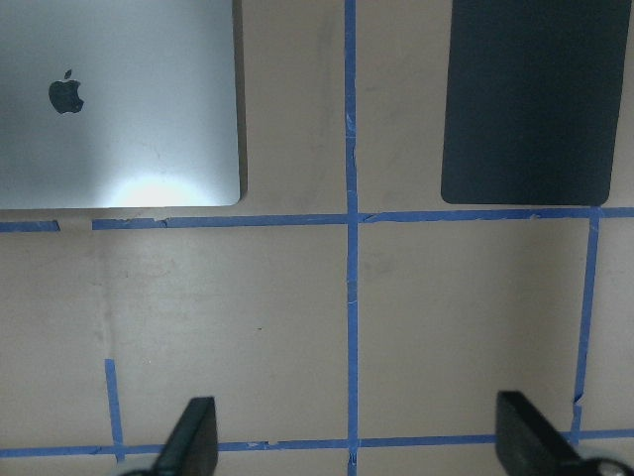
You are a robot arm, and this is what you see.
Pointing the TCP at the notebook at pixel column 120, row 99 means moving it in the image up.
Aligning the TCP with the notebook at pixel column 120, row 99 requires a shift to the left.
